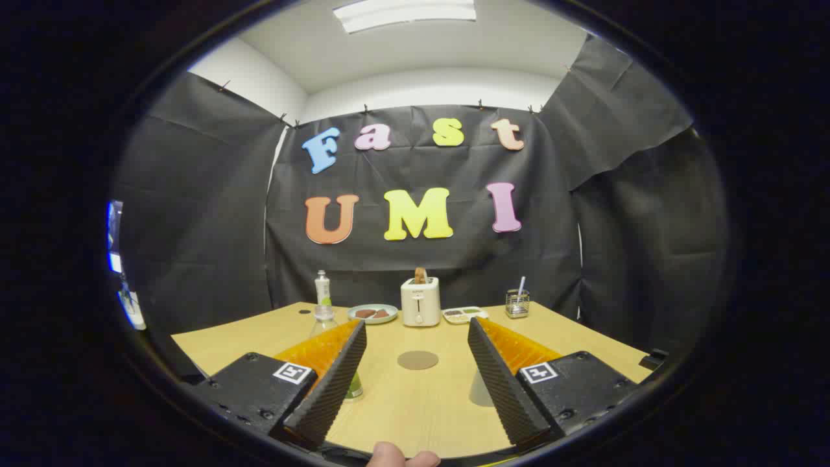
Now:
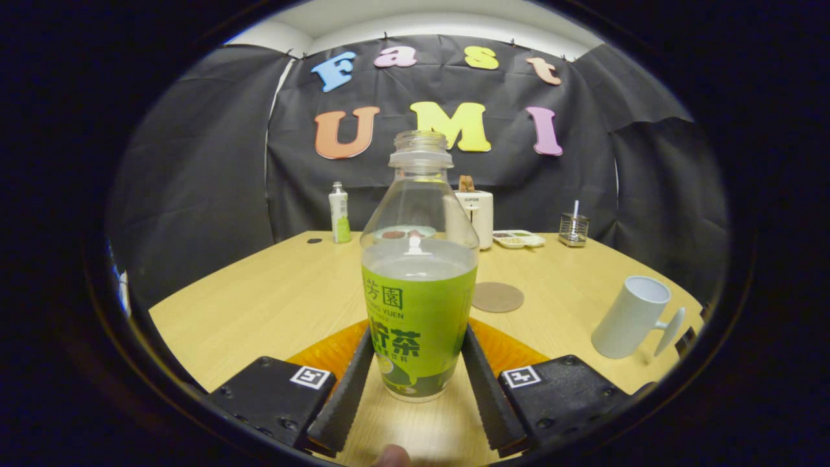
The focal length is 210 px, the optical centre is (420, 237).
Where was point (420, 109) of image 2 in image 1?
[392, 198]
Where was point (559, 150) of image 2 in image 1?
[517, 225]
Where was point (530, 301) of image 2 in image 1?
[444, 367]
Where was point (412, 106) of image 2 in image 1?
[386, 195]
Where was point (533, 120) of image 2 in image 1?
[493, 198]
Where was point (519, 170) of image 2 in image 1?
[478, 250]
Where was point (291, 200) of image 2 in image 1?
[286, 274]
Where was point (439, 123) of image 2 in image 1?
[408, 212]
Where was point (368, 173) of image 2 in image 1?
[349, 258]
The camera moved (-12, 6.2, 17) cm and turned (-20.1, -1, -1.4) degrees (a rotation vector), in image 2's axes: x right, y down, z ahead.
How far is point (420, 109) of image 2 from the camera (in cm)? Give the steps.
Same point in image 1: (392, 198)
Lens distortion: too large to triangulate
Estimated depth ≈ 76.1 cm
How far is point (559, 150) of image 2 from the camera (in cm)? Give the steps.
Same point in image 1: (517, 225)
Lens distortion: too large to triangulate
Estimated depth ≈ 72.4 cm
